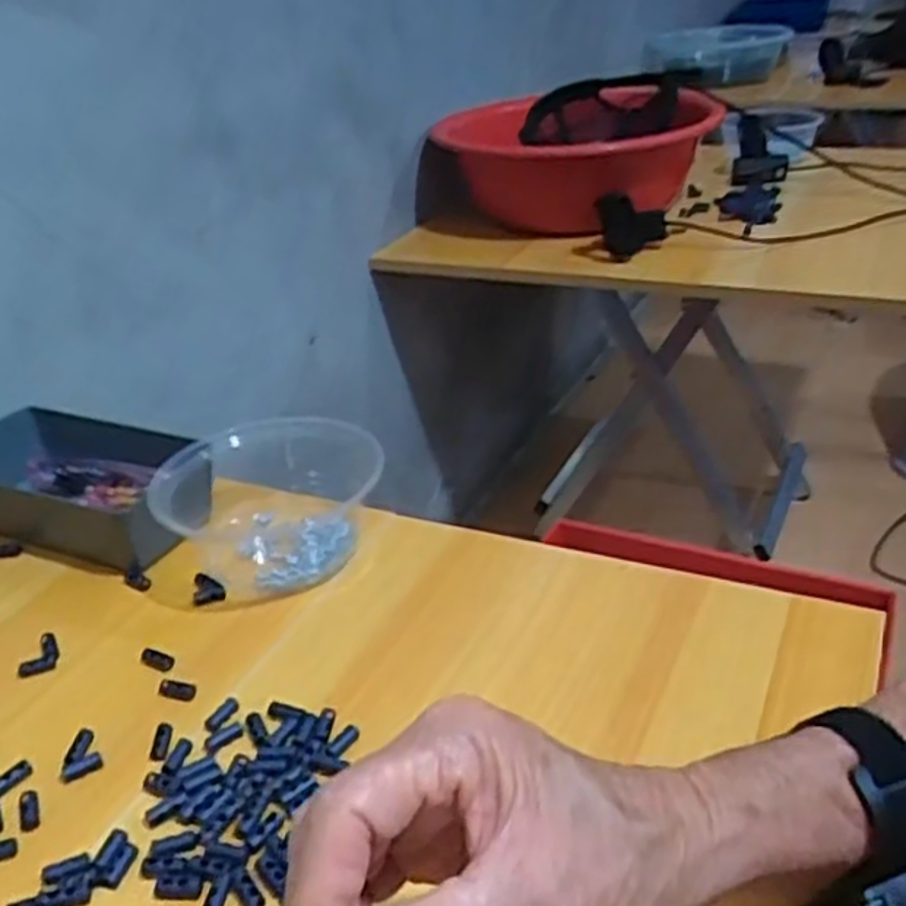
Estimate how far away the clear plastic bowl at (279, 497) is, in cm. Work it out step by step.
Opposite edges: (147, 486), (375, 486)
Actual size ≈ 14.5 cm
Size in the image = 375 - 147 = 228 px
Focal length ≈ 920 px
Distance = focal length × actual size / size in the image = 920 × 14.5 / 228 = 58.5 cm
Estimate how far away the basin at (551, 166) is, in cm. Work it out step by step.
Opposite edges: (421, 161), (720, 124)
Actual size ≈ 38.3 cm
Size in the image = √((720 - 421)² + (161 - 124)²) = 301 px
Distance = focal length × actual size / size in the image = 920 × 38.3 / 301 = 117.1 cm
